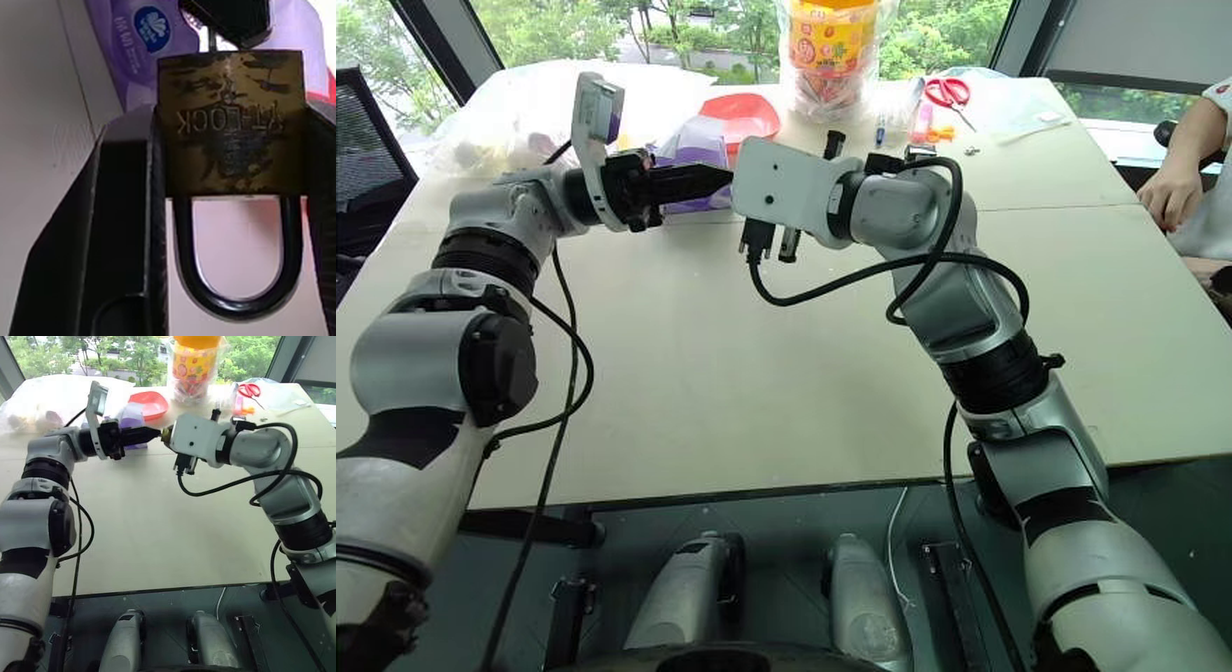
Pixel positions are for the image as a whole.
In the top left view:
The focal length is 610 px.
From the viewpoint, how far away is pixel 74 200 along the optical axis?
0.073 meters

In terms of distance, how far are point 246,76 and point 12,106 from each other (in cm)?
21.3

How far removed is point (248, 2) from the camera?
10.7 centimetres

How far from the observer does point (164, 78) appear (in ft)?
0.325

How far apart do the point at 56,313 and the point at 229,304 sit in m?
0.053

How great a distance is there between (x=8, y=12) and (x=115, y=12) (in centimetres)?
5.7

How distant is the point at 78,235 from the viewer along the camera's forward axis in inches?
2.67

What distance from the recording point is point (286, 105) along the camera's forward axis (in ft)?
0.318

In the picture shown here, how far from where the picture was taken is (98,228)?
68 mm

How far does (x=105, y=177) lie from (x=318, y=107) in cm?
4.0

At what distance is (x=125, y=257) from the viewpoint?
0.214 feet

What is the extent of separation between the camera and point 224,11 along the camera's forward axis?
4.22 inches

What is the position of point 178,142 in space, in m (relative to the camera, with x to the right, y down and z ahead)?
(0.002, -0.004, 0.097)

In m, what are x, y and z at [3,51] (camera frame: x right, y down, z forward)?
(-0.082, -0.059, 0.297)
